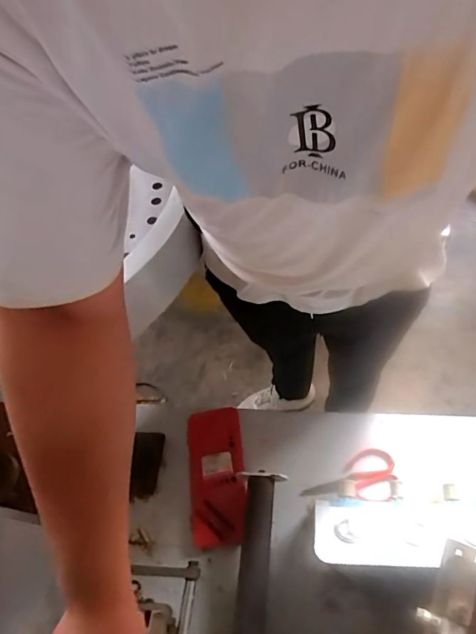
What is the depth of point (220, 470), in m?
0.79
